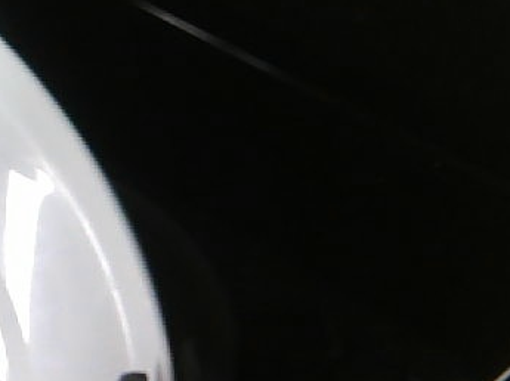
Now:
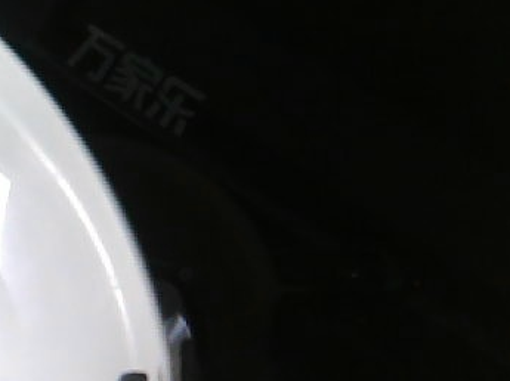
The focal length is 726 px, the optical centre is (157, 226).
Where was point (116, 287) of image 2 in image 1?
moved
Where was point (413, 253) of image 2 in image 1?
out of view
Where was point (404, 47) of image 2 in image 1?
out of view
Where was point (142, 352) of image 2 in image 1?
moved
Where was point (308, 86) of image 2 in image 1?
out of view
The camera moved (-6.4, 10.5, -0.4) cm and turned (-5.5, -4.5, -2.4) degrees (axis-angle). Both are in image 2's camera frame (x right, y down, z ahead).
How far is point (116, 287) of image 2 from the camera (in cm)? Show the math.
Same point in image 1: it moved, so can't triangulate
Depth ≈ 12.4 cm
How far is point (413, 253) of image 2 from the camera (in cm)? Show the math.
Same point in image 1: out of view, so can't triangulate
Depth ≈ 20.5 cm
